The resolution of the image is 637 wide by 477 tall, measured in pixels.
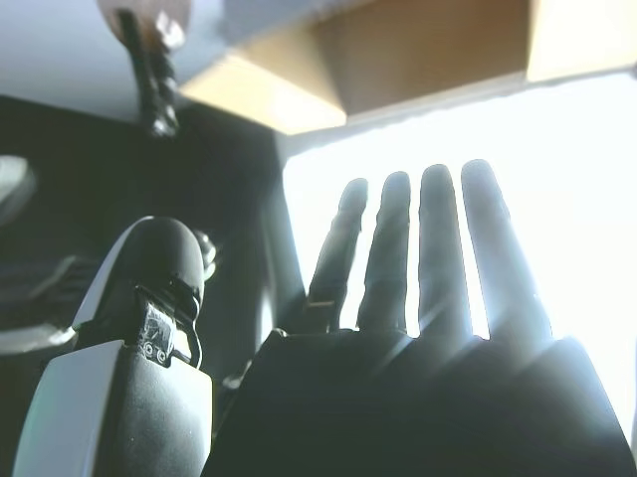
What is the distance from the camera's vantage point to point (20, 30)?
29.4cm

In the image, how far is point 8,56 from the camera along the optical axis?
1.076 ft

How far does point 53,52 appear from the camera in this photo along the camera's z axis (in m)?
0.331

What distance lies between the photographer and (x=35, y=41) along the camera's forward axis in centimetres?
31.1

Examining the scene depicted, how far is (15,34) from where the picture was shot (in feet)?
0.977

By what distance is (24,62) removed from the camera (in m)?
0.342

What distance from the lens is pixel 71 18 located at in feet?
0.945
